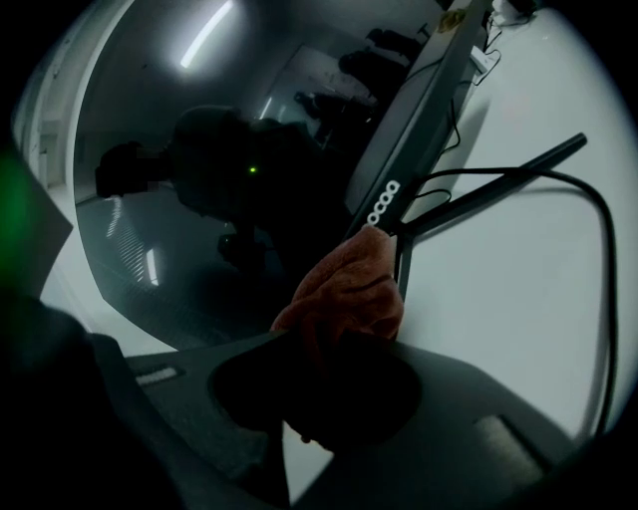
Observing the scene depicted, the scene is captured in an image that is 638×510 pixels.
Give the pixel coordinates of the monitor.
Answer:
(198, 209)

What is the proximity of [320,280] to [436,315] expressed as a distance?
0.379 feet

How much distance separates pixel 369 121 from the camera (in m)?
0.065

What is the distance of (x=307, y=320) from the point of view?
0.098 meters

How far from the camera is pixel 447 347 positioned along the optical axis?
91 mm

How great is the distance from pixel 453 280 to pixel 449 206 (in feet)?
0.234

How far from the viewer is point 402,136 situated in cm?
6.7

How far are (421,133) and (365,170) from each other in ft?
0.144

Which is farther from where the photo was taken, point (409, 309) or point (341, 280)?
point (409, 309)

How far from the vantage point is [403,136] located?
0.067 meters

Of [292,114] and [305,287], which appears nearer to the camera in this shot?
[292,114]

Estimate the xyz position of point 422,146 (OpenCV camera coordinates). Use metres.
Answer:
(0.061, -0.064, 0.069)

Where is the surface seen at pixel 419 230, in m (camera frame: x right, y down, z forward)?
(0.112, -0.026, 0.153)

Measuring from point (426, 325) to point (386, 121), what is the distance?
0.168 m

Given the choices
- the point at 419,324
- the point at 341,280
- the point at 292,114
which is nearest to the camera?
the point at 292,114

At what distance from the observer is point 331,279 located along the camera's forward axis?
3.85 inches

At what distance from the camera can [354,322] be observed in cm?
10.0

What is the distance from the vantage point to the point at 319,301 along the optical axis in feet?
0.323
